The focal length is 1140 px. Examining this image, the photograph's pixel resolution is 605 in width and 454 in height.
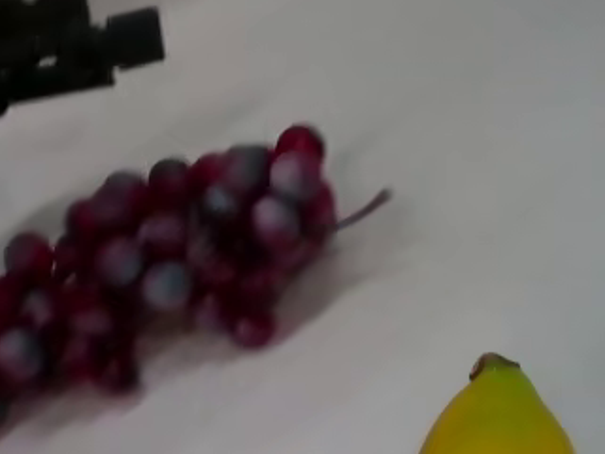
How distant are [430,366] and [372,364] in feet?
0.07

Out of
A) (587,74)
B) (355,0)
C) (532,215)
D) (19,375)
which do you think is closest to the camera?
(19,375)

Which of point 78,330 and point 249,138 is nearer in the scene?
point 78,330

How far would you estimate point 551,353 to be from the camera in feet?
1.42

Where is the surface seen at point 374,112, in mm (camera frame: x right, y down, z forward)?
(35, -57, 570)

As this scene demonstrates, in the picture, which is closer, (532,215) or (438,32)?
(532,215)

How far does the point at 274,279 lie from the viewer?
459 mm

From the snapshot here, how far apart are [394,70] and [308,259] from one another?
0.15 meters

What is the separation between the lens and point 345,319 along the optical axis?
0.46 m

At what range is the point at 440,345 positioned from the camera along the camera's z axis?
0.44m

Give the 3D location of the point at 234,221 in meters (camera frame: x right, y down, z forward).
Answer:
(-0.027, -0.002, 0.445)

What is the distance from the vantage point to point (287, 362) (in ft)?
1.47

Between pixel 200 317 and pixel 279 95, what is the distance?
0.585ft

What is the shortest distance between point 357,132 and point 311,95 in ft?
0.15

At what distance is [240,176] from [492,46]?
208 millimetres

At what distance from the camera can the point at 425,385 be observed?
1.409ft

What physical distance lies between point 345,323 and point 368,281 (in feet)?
0.08

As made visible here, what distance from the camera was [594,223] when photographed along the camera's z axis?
482 mm

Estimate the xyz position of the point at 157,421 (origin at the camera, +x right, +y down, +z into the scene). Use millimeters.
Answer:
(-56, 75, 437)

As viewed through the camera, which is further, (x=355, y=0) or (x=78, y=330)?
(x=355, y=0)

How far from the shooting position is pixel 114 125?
60.2 centimetres

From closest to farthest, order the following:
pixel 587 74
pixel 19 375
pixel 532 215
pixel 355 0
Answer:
pixel 19 375 → pixel 532 215 → pixel 587 74 → pixel 355 0

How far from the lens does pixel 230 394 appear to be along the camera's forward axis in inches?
17.36
